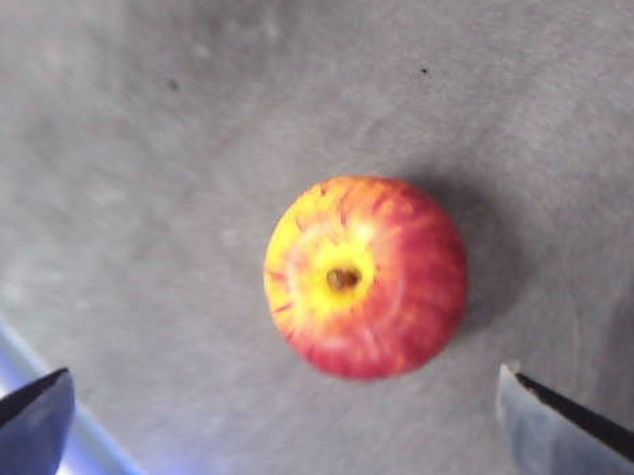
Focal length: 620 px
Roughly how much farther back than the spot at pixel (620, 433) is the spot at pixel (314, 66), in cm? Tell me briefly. About 18.2 centimeters further away.
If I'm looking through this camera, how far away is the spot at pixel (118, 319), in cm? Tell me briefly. 29.6 centimeters.
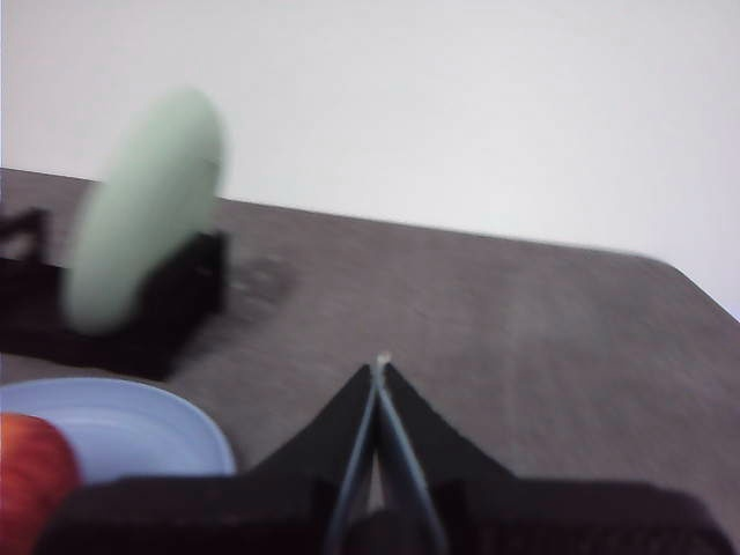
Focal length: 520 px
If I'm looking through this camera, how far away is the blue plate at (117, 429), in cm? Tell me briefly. 32.6 centimeters.
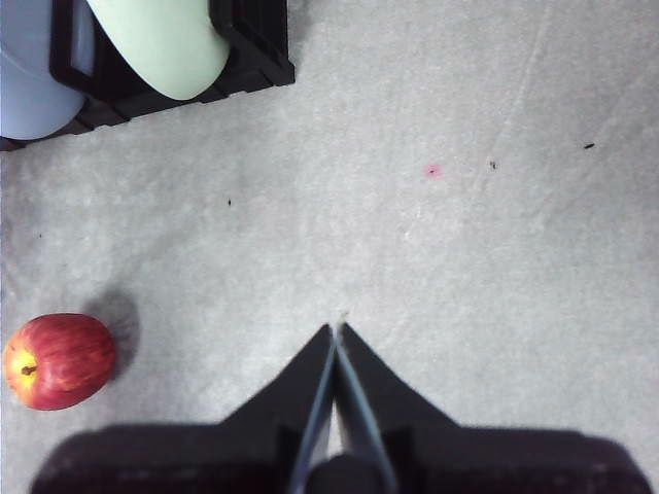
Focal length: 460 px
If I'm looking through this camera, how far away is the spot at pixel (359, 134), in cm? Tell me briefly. 32.6 centimeters.
